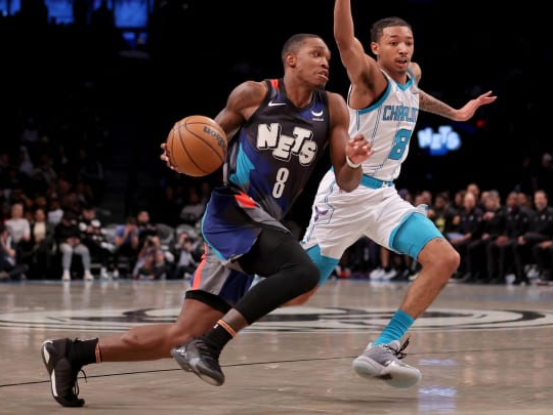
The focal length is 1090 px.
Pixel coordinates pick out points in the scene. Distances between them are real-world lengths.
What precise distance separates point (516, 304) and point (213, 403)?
27.2ft

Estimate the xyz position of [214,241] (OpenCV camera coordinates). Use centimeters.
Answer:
(-30, 16, 522)

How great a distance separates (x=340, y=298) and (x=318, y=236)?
7.32m

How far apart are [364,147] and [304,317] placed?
18.7 feet

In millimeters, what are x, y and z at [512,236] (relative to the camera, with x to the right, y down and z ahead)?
(4132, 502, 19095)

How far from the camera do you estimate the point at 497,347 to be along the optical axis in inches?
304

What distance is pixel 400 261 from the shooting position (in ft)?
68.8

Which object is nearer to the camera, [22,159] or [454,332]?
[454,332]

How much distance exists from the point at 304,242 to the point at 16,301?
703 cm

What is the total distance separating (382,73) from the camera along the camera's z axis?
654cm

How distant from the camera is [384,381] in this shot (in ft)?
17.6

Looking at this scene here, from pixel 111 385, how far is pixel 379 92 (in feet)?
7.63

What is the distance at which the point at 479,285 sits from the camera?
1846 centimetres

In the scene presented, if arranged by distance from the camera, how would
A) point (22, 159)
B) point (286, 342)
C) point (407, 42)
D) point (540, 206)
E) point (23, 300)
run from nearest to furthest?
point (407, 42), point (286, 342), point (23, 300), point (540, 206), point (22, 159)

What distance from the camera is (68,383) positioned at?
5035 mm

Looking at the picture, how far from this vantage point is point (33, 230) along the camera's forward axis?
64.1 ft

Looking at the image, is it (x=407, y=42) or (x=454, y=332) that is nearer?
(x=407, y=42)

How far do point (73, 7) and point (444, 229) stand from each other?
41.5 ft

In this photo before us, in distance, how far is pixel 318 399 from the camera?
17.4 ft

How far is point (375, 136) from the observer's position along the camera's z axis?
6574mm

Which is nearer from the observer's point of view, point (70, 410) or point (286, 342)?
point (70, 410)

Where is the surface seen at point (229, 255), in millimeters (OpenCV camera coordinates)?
(-219, 226, 5131)

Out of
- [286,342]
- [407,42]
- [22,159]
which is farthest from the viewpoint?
[22,159]
